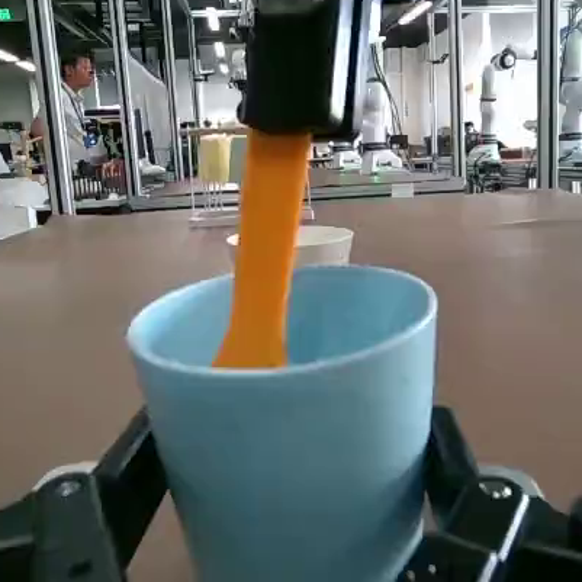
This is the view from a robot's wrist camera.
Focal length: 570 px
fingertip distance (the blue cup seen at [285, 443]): 5.3 centimetres
